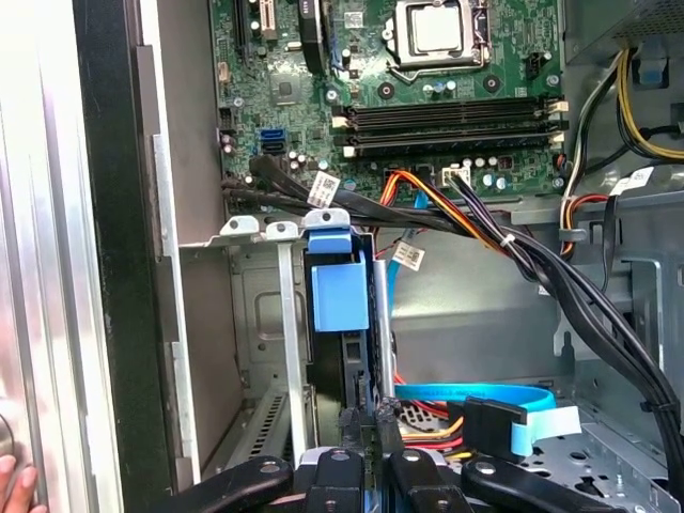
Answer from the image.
Between the surface at (122, 96) and the surface at (549, 90), which is nearer the lens?
A) the surface at (549, 90)
B) the surface at (122, 96)
B
Estimate the real-world distance between the surface at (581, 179) and the surface at (122, 166).
A) 30.3 cm
B) 10.8 cm
C) 18.1 cm
A
Report the point-to-point distance between the surface at (377, 160) and the surface at (442, 295).
A) 23.1 cm
B) 11.3 cm
C) 95.6 cm
D) 46.9 cm
B
Depth difference? the surface at (581, 179) vs. the surface at (122, 166).
A) 8.1 cm
B) 16.3 cm
B
What's the depth of the surface at (442, 295) in this frame?
A) 32.5 cm
B) 15.2 cm
C) 147.6 cm
D) 69.2 cm
A
